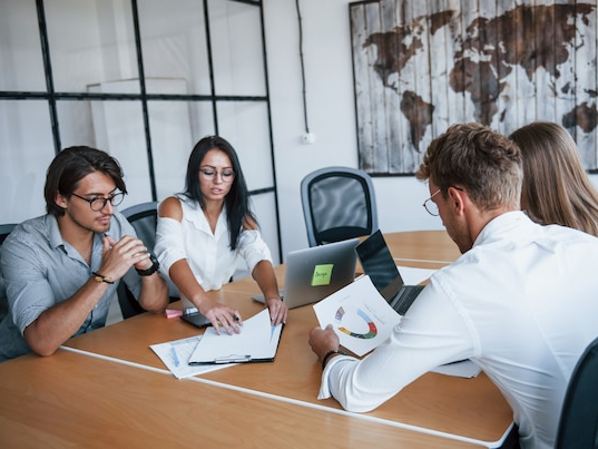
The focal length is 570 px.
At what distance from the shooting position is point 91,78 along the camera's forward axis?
343 cm

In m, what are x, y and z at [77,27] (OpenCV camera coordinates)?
(-1.29, -1.15, 3.35)

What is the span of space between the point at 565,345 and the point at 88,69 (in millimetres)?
3156

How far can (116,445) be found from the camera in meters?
1.17

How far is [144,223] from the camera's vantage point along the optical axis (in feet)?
8.23

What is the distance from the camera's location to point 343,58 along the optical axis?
4425mm

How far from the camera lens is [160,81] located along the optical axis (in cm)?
387

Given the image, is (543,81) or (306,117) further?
(306,117)

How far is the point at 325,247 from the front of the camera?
194 centimetres

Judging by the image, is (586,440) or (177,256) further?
(177,256)

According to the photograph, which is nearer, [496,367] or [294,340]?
[496,367]

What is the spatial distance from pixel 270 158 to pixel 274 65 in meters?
0.78

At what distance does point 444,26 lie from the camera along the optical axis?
3.93 metres

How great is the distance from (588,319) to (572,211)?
0.63 m

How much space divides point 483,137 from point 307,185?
2.15 metres

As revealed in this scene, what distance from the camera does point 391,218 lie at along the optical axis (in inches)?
174

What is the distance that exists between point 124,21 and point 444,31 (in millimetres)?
2143

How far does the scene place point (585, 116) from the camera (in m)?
3.59

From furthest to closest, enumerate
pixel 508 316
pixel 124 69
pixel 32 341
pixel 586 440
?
pixel 124 69 → pixel 32 341 → pixel 508 316 → pixel 586 440

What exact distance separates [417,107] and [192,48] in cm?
170

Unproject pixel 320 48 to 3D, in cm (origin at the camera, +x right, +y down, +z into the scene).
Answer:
(17, -140, 451)

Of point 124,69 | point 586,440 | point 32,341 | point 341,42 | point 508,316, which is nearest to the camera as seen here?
point 586,440

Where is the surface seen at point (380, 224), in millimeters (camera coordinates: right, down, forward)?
(643, 0, 4479)
